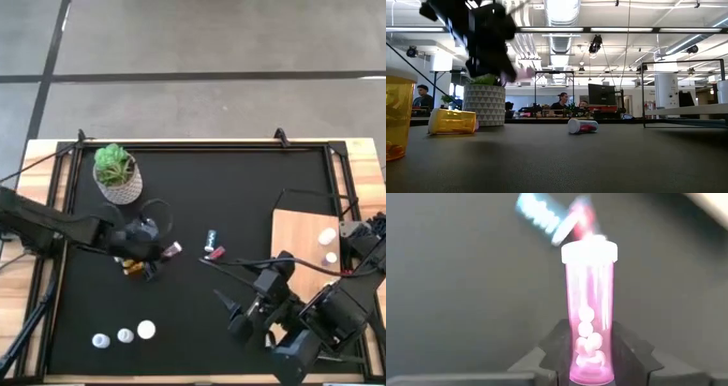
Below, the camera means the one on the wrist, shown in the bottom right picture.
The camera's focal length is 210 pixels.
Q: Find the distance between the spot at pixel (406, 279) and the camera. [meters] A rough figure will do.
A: 0.18 m from the camera.
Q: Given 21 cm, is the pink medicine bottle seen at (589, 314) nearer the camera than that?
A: Yes
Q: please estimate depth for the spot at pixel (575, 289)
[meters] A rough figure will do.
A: 0.09 m from the camera.
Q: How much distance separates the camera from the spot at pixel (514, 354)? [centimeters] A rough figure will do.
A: Estimated at 18 cm.
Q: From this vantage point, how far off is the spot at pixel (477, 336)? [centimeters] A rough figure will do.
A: That's 18 cm.
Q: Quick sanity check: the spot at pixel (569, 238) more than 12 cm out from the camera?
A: Yes
